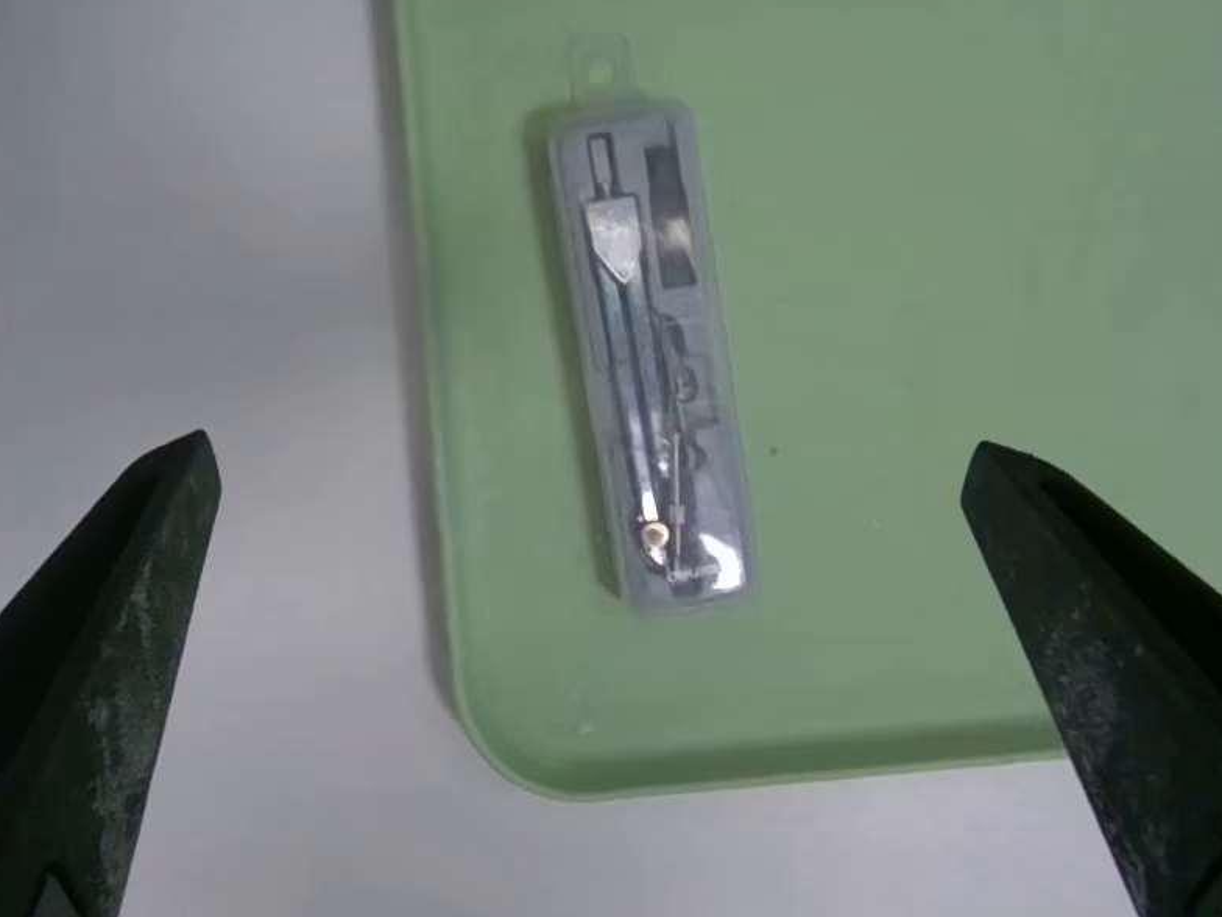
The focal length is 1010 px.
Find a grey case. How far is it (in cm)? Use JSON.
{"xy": [652, 354], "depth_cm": 24.8}
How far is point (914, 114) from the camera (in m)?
0.253
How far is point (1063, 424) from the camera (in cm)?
26.4
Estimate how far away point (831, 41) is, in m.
0.250
